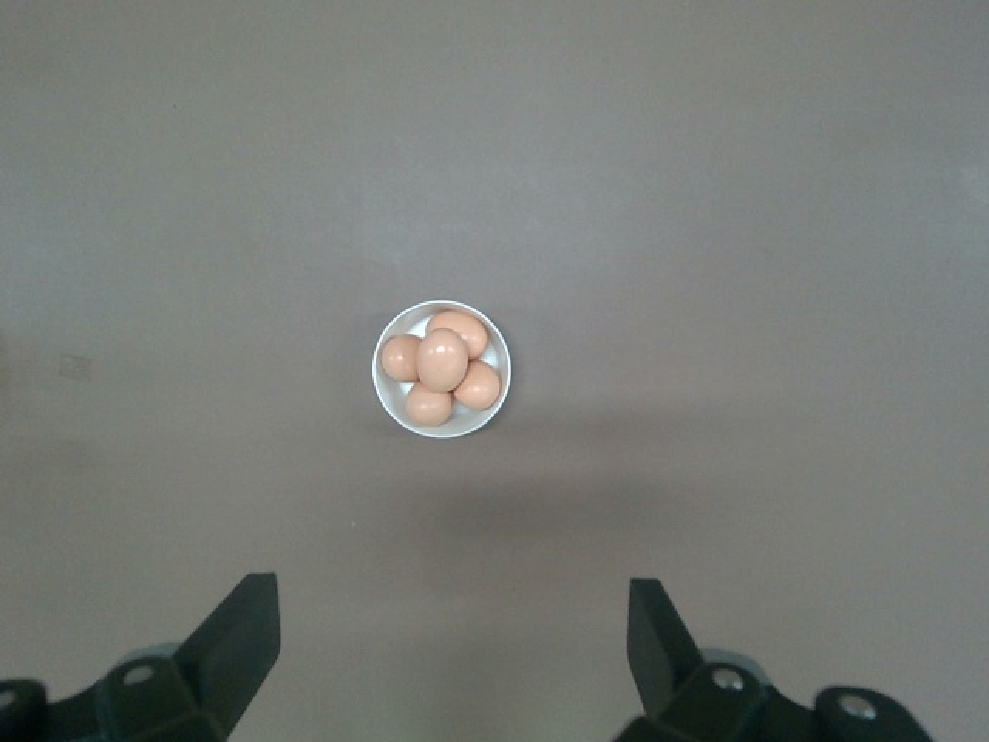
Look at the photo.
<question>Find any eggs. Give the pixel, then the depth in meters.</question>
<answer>x=444, y=370, 0.505 meters</answer>
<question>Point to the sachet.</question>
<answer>Not in frame</answer>
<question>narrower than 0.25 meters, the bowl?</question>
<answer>Yep</answer>
